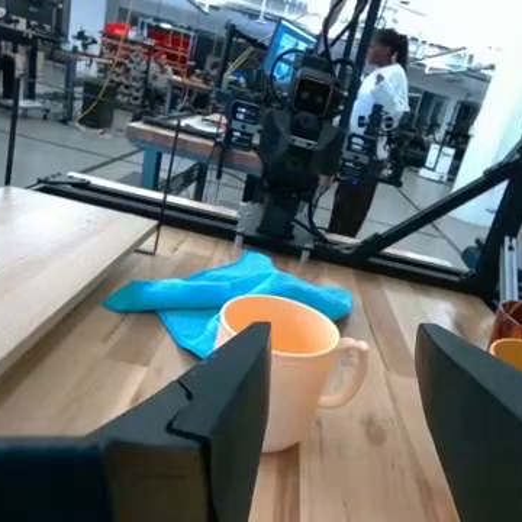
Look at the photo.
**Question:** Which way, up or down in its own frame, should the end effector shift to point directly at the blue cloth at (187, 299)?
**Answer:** down

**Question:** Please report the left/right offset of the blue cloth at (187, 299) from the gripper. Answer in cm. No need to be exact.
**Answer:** left: 14 centimetres

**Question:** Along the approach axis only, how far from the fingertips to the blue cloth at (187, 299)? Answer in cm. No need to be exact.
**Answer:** about 36 centimetres

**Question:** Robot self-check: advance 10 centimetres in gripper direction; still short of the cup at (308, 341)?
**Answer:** yes

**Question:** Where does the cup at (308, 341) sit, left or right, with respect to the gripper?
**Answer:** left

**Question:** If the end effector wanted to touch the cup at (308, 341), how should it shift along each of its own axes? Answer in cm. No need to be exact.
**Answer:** left: 1 centimetre; down: 13 centimetres; forward: 23 centimetres

